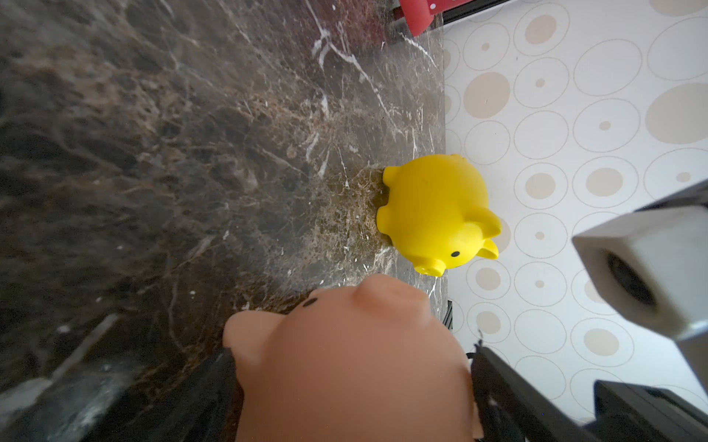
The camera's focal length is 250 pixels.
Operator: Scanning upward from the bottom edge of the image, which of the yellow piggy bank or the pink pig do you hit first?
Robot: the pink pig
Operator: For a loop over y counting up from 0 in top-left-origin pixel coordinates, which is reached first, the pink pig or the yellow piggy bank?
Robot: the yellow piggy bank
